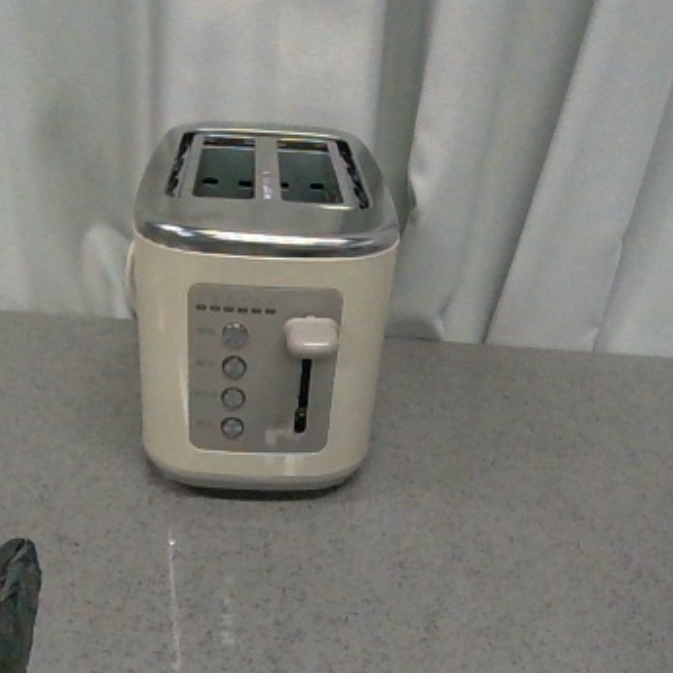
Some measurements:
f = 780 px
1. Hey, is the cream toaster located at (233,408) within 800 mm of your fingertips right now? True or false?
True
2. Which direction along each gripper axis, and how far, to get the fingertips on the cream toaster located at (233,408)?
39 mm left, 155 mm down, 325 mm forward
